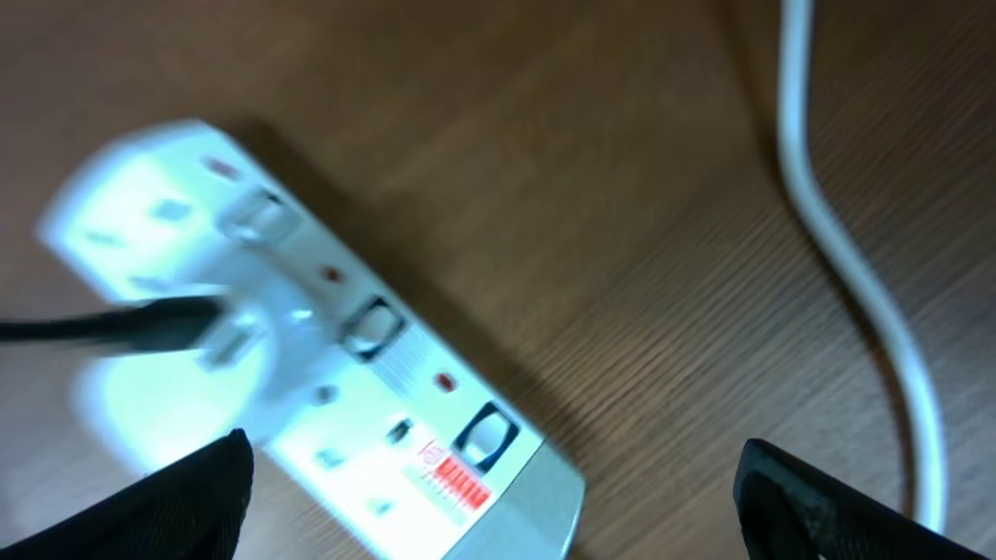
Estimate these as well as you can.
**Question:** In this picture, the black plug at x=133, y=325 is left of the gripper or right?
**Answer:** It's left for the black plug at x=133, y=325.

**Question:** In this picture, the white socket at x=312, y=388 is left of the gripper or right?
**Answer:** It's left for the white socket at x=312, y=388.

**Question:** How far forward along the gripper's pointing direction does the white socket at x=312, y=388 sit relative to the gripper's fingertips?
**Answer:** 6.3 centimeters ahead.

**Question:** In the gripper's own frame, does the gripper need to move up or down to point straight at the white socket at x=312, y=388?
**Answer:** Move down.

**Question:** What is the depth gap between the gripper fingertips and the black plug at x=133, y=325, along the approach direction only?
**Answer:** 2.9 centimeters in the pointing direction.

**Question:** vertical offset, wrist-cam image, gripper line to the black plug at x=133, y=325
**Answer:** Jog 1.2 centimeters up.

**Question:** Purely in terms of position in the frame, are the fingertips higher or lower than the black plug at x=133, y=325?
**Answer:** The fingertips are lower in the frame.

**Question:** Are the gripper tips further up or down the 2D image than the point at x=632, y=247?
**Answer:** The gripper tips are further down in the 2D image.

